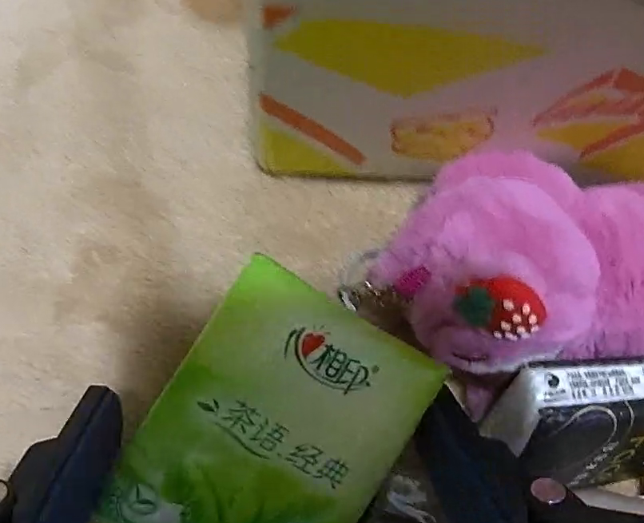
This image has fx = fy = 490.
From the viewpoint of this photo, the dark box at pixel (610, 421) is 3.9 inches away.
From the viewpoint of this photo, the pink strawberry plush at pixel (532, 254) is 4.0 inches away.
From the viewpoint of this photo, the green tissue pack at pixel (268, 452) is 3.8 inches away.
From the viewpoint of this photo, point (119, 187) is 5.7 inches away.
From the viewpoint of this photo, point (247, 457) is 3.8 inches away.
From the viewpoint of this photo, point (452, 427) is 3.8 inches away.
